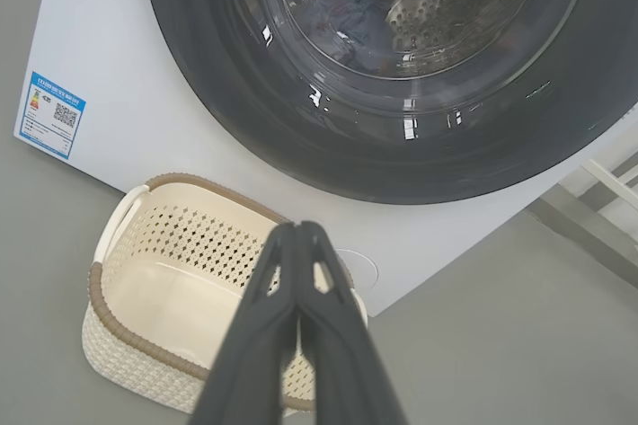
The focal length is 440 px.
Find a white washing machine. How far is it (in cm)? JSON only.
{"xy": [364, 39], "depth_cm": 45.7}
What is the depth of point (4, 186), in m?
0.517
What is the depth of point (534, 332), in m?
0.925
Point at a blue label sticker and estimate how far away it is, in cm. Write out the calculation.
Pixel: (52, 113)
Edges: (24, 106), (78, 125)
Apparent size = √((78 - 24)² + (125 - 106)²) = 57 px
Real size ≈ 7.1 cm
Distance = focal length · real size / apparent size = 440 · 7.1 / 57 = 54.8 cm
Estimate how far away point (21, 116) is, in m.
0.539
